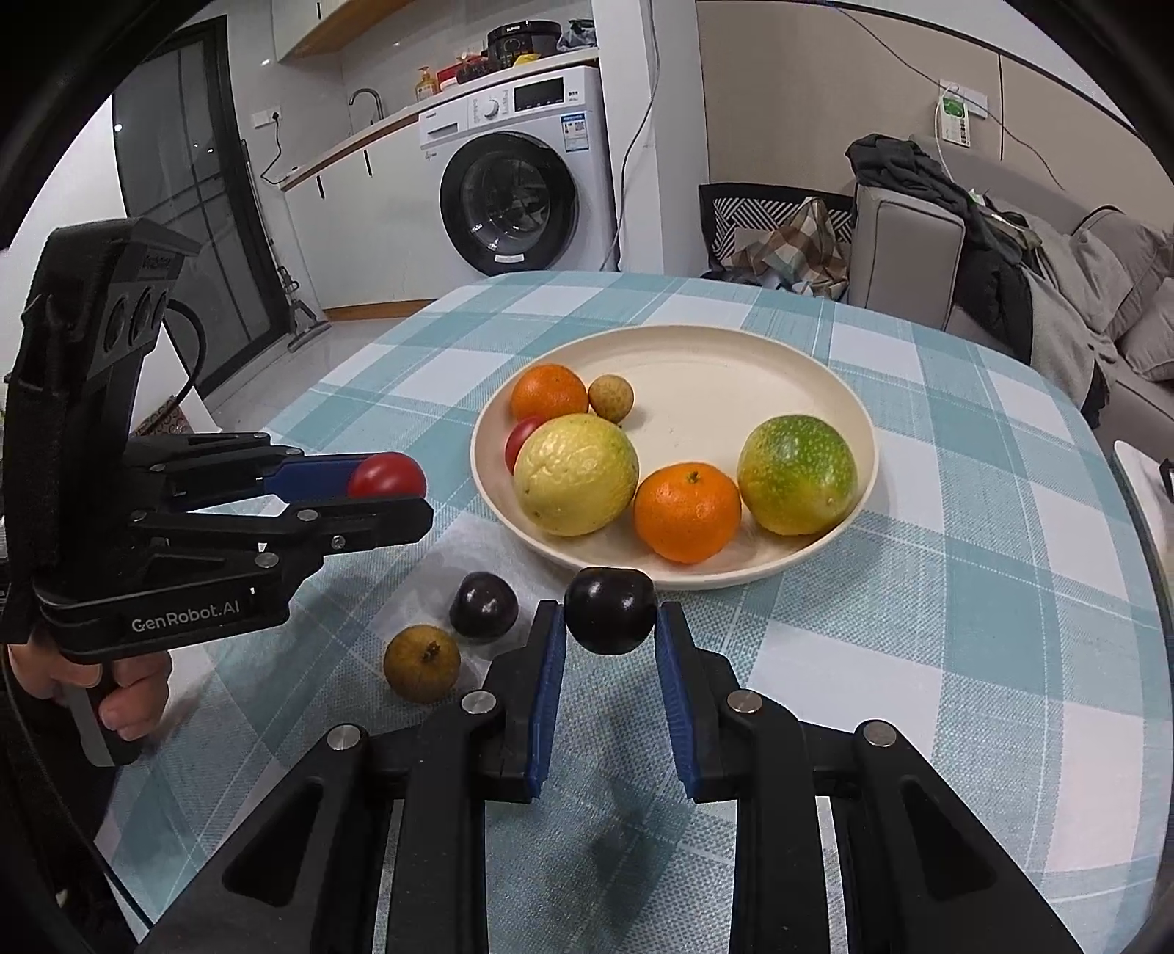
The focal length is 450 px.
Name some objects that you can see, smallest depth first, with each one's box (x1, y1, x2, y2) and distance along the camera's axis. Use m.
beige round plate: [470, 326, 878, 590], 0.253 m
gray sofa: [847, 145, 1174, 461], 0.597 m
white washing machine: [418, 65, 616, 287], 1.127 m
plaid blanket: [722, 197, 848, 301], 1.162 m

